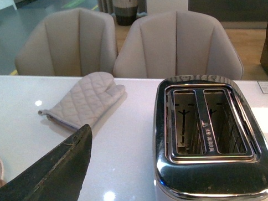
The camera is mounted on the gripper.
In which lateral direction, left or right, does the toaster at pixel (x=214, y=143) sit relative to the gripper?
A) left
B) right
B) right
How far does the TCP still need to travel forward to reach the level of the toaster at pixel (x=214, y=143)?
A) 231 millimetres
B) 381 millimetres
C) 140 millimetres
C) 140 millimetres
